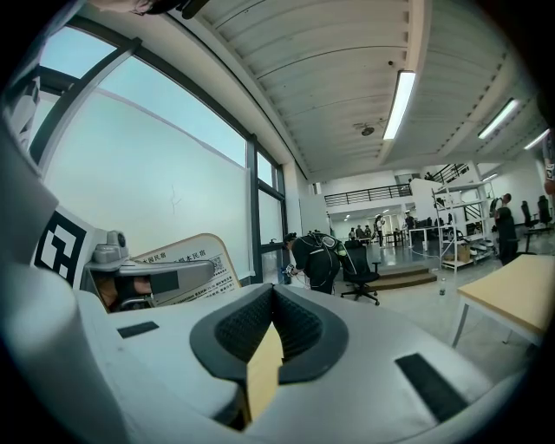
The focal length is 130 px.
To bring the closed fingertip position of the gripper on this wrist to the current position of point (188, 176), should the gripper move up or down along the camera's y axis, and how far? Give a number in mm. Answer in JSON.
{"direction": "up", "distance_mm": 393}

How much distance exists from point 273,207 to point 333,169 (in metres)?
2.123

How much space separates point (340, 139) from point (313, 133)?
1.849 ft

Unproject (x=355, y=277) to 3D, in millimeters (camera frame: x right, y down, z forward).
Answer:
(1279, 875, 1794)

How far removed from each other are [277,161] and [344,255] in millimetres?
1915

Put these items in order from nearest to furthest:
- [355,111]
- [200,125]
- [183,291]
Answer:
[183,291] → [200,125] → [355,111]

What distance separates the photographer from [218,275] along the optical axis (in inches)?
6.14

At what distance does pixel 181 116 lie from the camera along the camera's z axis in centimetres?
76.7

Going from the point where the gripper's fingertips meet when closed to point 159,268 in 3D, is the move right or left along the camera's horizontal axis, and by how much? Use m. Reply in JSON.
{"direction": "left", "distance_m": 0.098}

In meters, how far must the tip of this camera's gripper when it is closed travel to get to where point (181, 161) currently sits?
1.071

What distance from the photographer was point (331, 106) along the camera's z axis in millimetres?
1363

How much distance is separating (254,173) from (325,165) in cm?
223.3

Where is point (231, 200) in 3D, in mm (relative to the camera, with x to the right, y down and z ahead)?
(-413, -214, 1248)

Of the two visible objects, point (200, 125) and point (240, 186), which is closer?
point (200, 125)

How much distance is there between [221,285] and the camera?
0.511 ft

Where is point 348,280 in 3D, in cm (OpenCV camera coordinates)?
(118.2, 92.6, 183.7)

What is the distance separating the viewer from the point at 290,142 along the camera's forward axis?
6.448 ft

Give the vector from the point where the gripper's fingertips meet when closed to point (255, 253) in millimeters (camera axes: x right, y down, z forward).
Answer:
(-192, 278, 1261)

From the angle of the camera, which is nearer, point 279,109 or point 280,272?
point 279,109

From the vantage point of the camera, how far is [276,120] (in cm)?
150.7

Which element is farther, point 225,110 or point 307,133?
point 307,133

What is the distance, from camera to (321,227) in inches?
79.49

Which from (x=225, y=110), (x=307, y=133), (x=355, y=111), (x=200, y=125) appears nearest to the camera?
(x=200, y=125)

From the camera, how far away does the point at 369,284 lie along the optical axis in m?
2.016

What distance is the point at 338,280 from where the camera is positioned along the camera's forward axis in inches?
95.31

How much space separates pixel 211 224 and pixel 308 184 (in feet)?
9.771

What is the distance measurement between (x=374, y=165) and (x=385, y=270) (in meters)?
2.442
